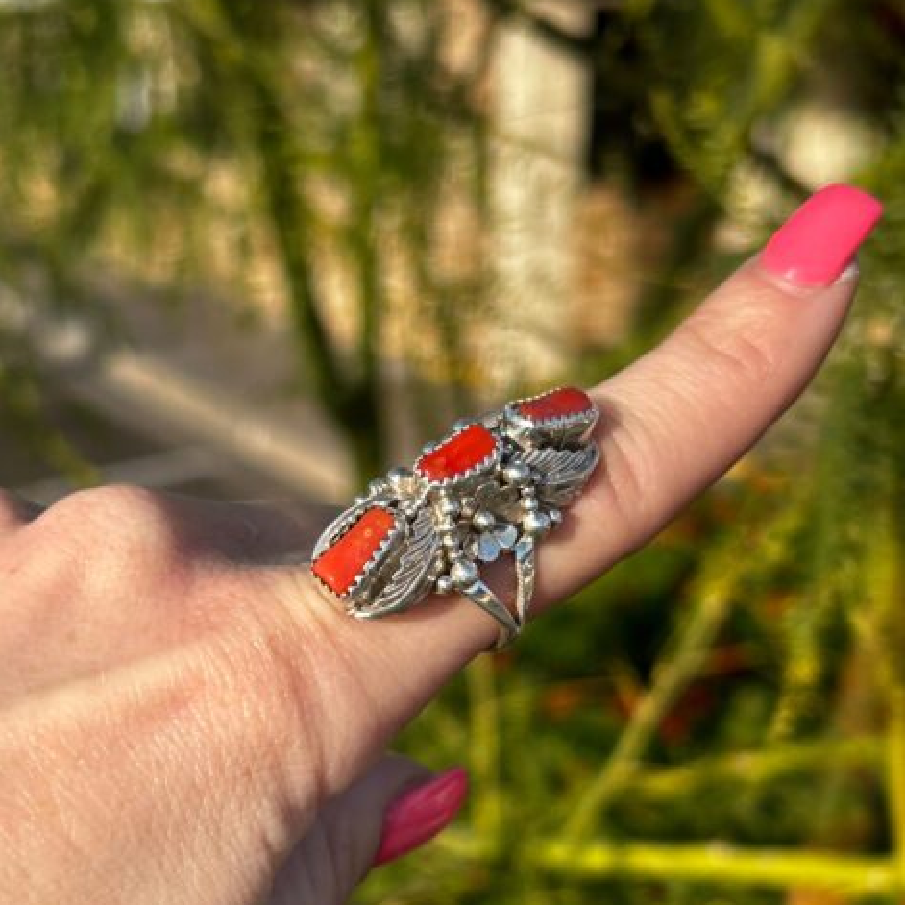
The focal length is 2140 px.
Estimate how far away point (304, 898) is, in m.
0.249
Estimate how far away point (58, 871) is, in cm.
22.7
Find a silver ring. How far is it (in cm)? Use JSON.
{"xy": [462, 510], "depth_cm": 25.3}
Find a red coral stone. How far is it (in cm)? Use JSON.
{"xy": [354, 550], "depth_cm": 24.7}
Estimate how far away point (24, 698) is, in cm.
24.1
